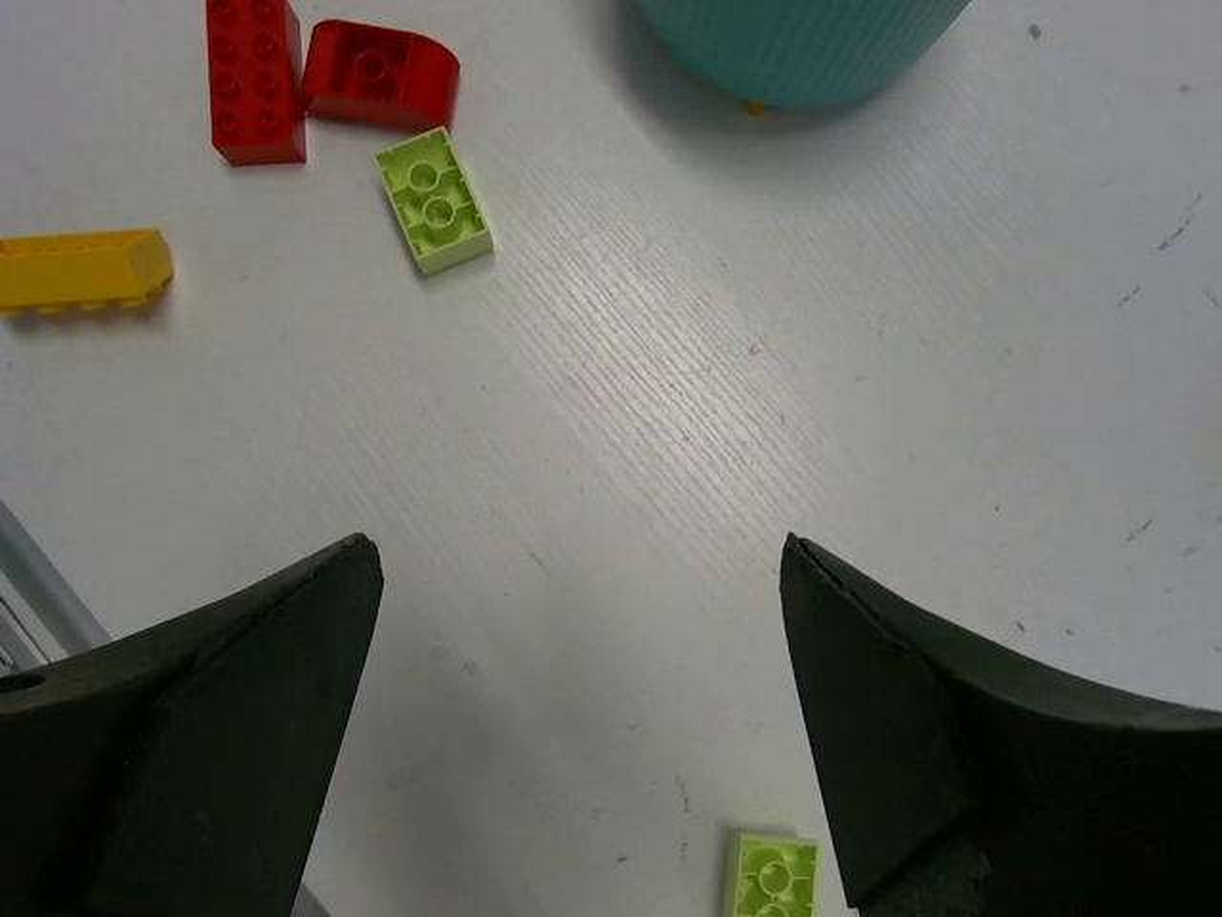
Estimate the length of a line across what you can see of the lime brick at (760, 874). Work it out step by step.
Physical span ≈ 3.6 cm
Opposite edges: (726, 873), (816, 878)
Span in the image = √((816 − 726)² + (878 − 873)²) = 90 px
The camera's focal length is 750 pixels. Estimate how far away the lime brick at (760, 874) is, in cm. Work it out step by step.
Depth = focal length × physical span / span in the image = 750 × 3.6 / 90 = 30.0 cm
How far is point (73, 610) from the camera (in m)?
0.305
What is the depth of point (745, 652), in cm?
31.5
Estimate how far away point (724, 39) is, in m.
0.275
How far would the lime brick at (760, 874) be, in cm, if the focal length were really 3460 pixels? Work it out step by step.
Depth = focal length × physical span / span in the image = 3460 × 3.6 / 90 = 138.4 cm
